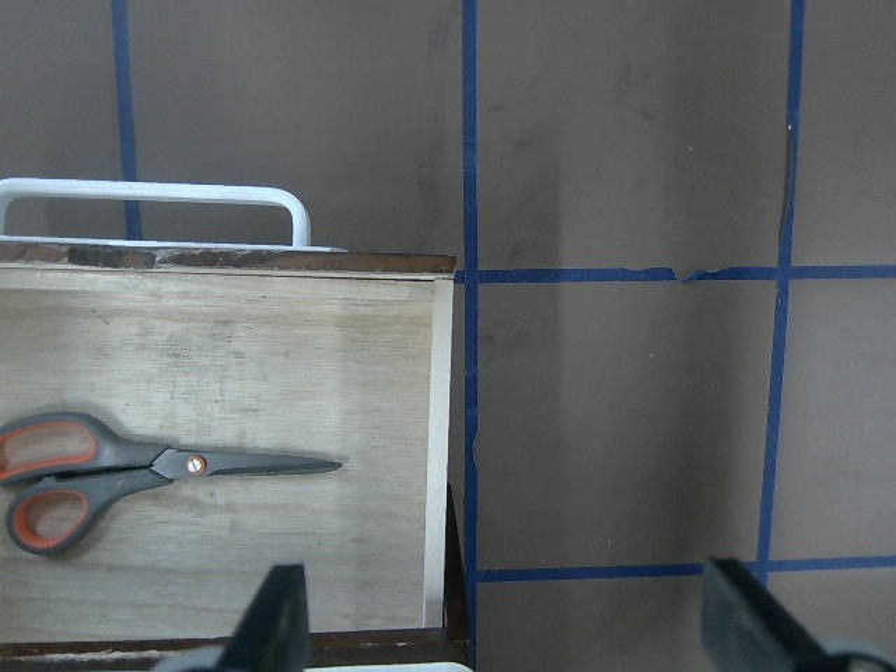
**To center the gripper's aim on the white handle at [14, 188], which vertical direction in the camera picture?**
up

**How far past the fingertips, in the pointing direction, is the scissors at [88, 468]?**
7.8 inches

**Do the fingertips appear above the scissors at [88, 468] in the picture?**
no

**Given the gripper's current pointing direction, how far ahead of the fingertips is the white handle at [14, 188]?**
7.0 inches

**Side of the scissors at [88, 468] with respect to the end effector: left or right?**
left

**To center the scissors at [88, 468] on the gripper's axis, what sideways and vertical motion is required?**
8.4 inches to the left / 1.3 inches down

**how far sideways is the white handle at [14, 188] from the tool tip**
9.2 inches to the left

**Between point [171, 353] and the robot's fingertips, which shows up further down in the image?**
the robot's fingertips

